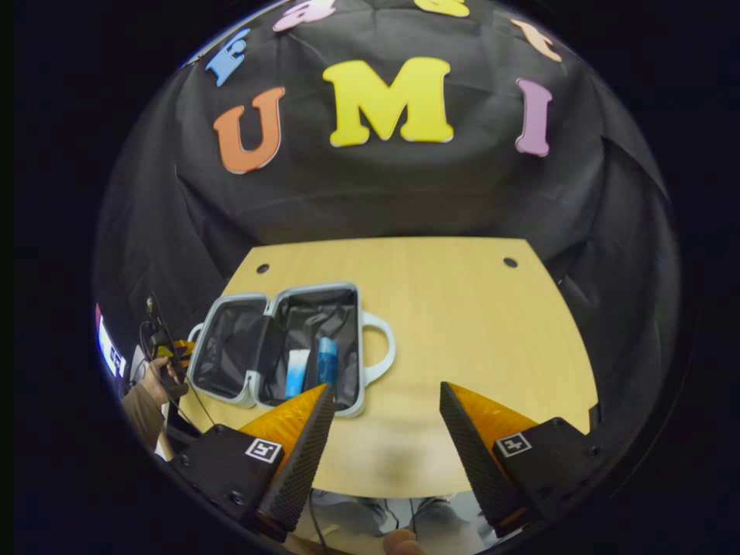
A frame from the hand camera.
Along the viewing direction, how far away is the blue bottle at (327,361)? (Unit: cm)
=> ~44 cm
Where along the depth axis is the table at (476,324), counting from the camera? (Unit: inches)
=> ~20 in
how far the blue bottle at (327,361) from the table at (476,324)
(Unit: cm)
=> ~35 cm
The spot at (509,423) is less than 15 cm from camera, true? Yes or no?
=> yes
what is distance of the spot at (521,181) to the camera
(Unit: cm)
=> ~61 cm
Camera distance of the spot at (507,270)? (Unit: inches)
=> ~26 in
